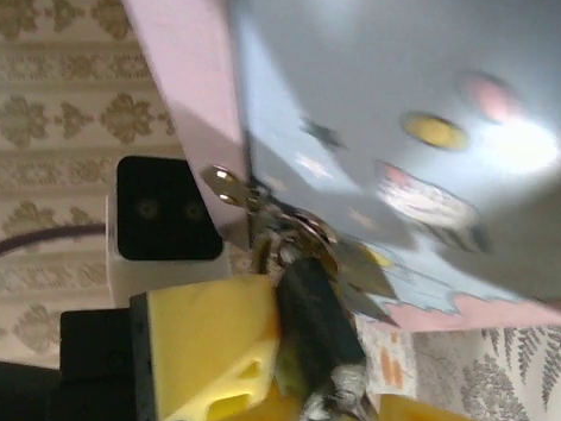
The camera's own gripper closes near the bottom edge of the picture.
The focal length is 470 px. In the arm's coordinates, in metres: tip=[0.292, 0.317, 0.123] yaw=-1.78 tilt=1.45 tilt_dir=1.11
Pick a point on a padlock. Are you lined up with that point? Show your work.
Padlock: at (316, 315)
Spot straight below the gripper: (337, 419)
Offset right in the image ~ -0.003 m
Offset up in the image ~ 0.021 m
Image right, in the arm's axes = (cos(yaw), sin(yaw)) = (cos(-1.78), sin(-1.78)) = (-0.208, -0.978)
Image up, in the arm's axes = (-sin(yaw), cos(yaw)) = (0.978, -0.208)
Move = offset right * image right + offset up * image up = -0.003 * (-0.208, -0.978) + 0.021 * (0.978, -0.208) = (0.021, -0.001) m
Goal = tip + move = (0.292, 0.317) + (0.021, -0.001) = (0.313, 0.316) m
Distance to move = sqrt(0.021**2 + (-0.001)**2) = 0.021 m
Lined up (within 0.02 m)? 0.021 >= 0.02, so no
